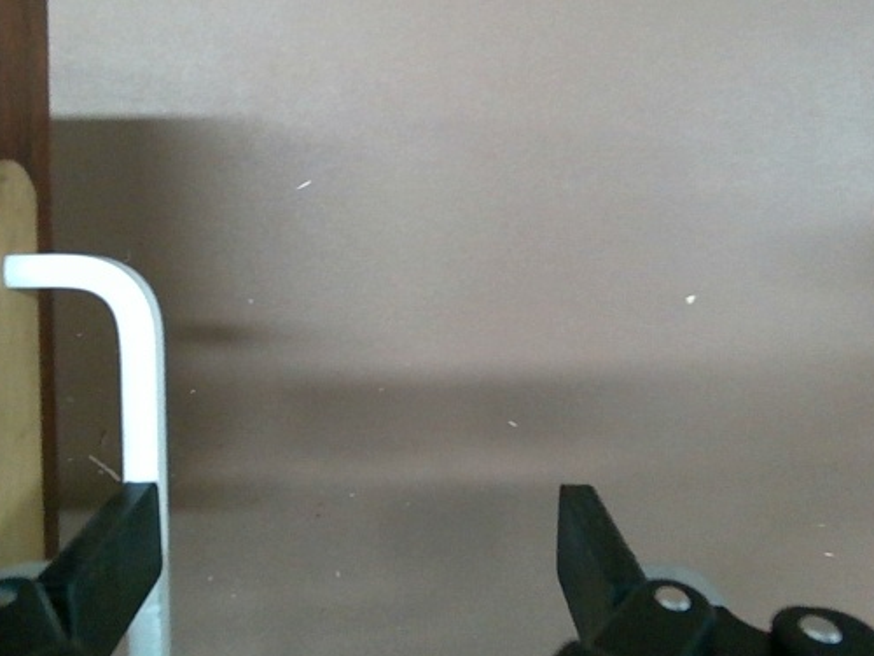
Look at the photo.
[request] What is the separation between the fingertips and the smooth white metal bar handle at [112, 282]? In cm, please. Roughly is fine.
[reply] 8
